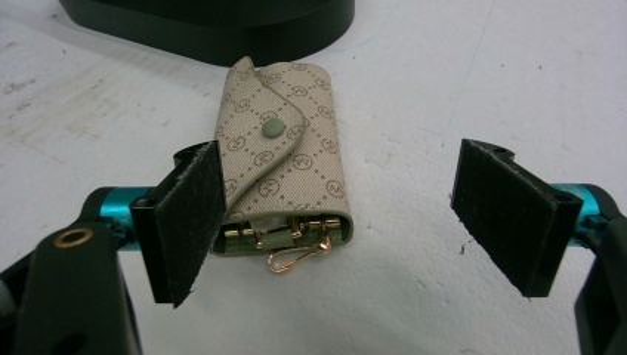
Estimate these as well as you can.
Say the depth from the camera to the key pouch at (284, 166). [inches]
5.2 in
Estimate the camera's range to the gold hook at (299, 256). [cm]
13.5 cm
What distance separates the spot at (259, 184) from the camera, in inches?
5.0 in
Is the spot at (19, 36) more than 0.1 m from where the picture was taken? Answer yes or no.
yes
